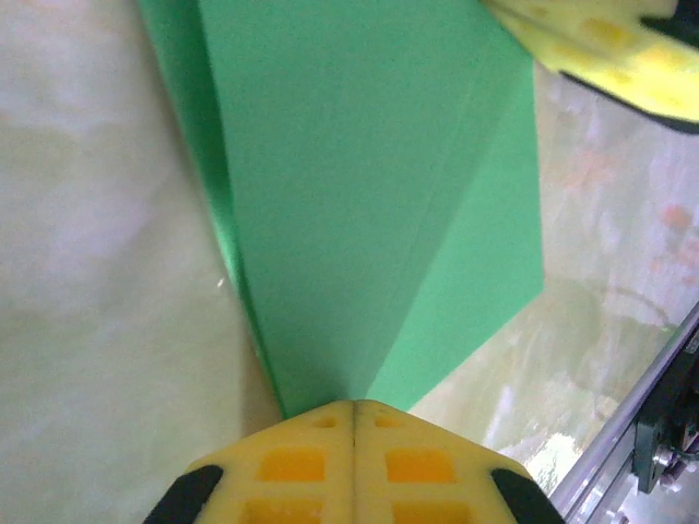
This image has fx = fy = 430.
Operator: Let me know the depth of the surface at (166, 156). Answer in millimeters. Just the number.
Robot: 61
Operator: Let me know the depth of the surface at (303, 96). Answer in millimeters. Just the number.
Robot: 74
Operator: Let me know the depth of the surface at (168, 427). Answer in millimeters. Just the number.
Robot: 70
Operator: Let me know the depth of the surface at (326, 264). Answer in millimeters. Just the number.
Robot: 85
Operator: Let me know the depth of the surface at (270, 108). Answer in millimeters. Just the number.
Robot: 71
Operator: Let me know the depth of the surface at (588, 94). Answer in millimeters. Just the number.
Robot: 140
